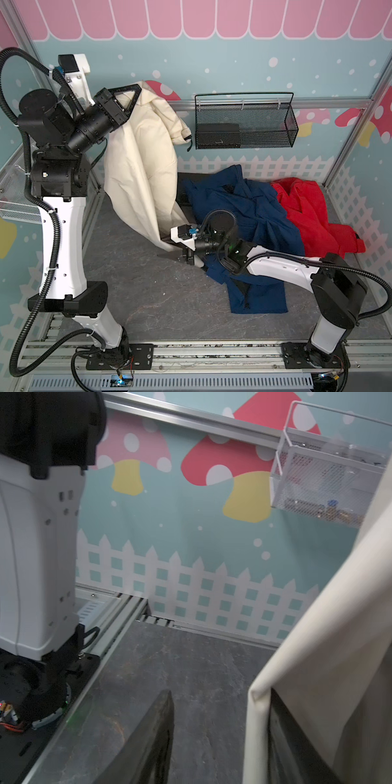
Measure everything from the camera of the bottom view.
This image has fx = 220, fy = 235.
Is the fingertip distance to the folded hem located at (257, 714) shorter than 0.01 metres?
no
